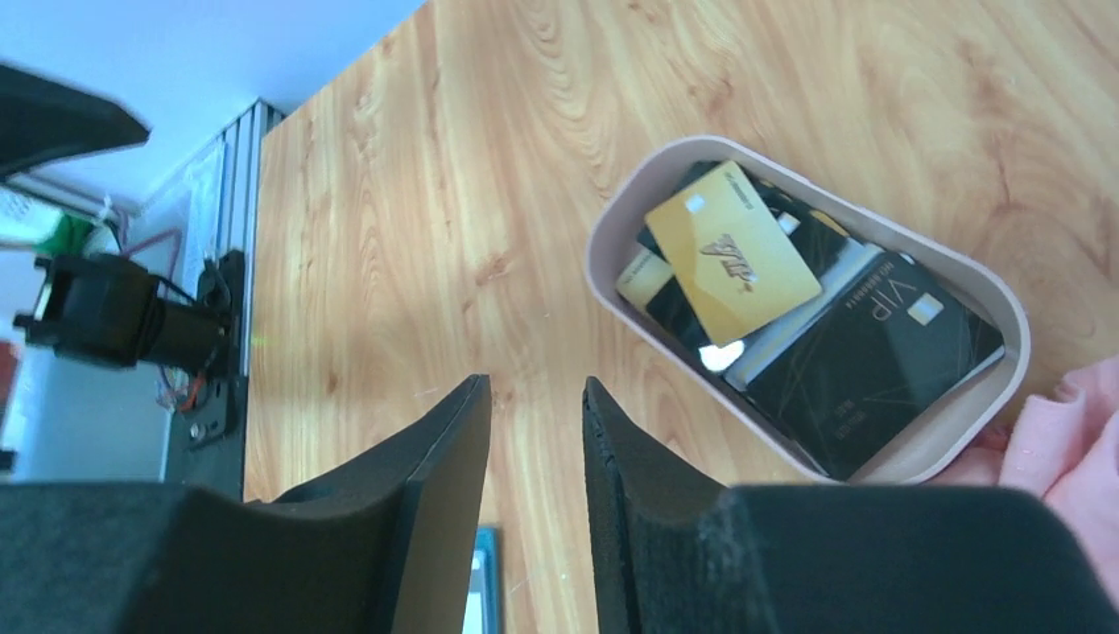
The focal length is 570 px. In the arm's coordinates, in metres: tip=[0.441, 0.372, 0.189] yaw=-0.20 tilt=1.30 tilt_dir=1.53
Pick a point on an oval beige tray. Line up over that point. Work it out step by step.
Oval beige tray: pixel (942, 423)
Where the gripper would land: (706, 462)
Offset right in the image ≈ 0.101 m
Offset up in the image ≈ 0.007 m
Image right, in the arm's axes = (cos(yaw), sin(yaw)) = (cos(-0.20), sin(-0.20)) = (0.980, -0.199)
Image up, in the arm's axes = (-sin(yaw), cos(yaw)) = (0.199, 0.980)
Move = offset right · image right + offset up · image up = 0.101 · (0.980, -0.199) + 0.007 · (0.199, 0.980) = (0.100, -0.013) m
New position = tip + move = (0.441, 0.372) + (0.100, -0.013) = (0.541, 0.359) m
Length of the move = √(0.100² + (-0.013)²) = 0.101 m
Lined up before moving (within 0.02 m)? 0.101 ≥ 0.02, so no
